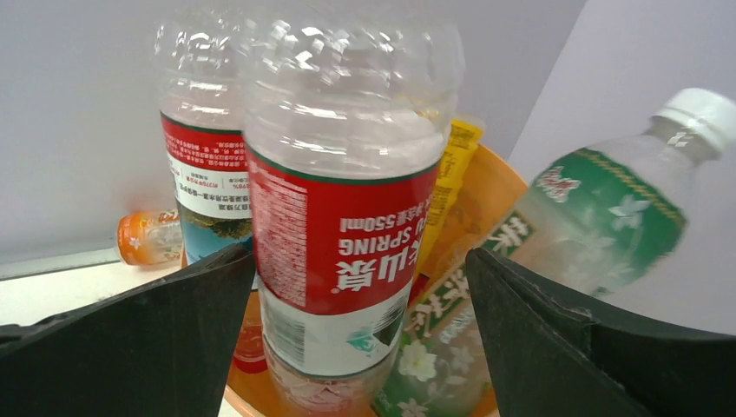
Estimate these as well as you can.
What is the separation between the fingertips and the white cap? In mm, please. 149 millimeters.
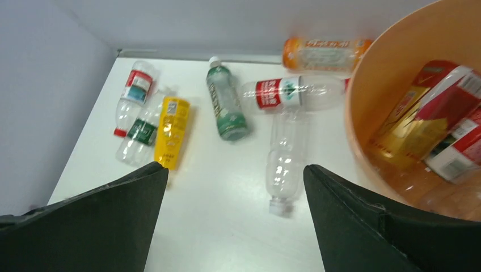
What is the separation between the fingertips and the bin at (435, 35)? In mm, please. 280 millimeters.
